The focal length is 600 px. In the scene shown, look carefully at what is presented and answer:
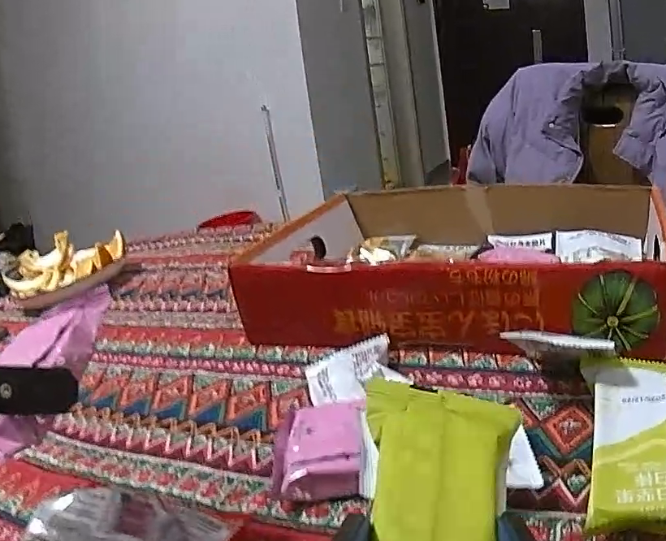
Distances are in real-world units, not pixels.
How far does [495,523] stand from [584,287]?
26.2cm

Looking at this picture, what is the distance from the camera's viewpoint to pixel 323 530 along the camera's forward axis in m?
0.269

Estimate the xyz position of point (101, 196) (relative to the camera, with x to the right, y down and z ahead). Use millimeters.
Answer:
(-1503, -517, 3707)

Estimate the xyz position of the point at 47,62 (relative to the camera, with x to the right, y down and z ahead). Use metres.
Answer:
(-1.903, -1.426, 3.517)

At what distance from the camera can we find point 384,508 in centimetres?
13.2

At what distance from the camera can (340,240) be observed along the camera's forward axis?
24.50 inches

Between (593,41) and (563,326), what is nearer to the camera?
(563,326)

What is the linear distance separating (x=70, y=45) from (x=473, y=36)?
9.842 feet

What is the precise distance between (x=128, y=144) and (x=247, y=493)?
349.3 cm

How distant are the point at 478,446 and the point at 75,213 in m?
4.146

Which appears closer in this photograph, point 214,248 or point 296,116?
point 214,248

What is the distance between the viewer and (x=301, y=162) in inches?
120.97

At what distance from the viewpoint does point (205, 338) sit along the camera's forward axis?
0.524 metres

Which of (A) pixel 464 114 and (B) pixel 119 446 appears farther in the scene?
(A) pixel 464 114

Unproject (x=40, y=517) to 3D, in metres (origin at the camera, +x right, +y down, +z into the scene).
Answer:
(-0.160, 0.119, 0.273)

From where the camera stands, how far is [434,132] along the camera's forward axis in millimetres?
4722

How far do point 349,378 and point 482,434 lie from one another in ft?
0.746

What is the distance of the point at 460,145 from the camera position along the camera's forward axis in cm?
492.7

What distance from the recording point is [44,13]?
340.2 cm

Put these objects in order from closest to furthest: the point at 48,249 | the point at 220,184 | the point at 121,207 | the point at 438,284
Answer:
the point at 438,284 < the point at 220,184 < the point at 121,207 < the point at 48,249

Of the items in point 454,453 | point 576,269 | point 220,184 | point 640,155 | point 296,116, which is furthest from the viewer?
point 220,184

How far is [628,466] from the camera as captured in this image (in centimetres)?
23.8

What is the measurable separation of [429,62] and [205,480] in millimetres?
4699
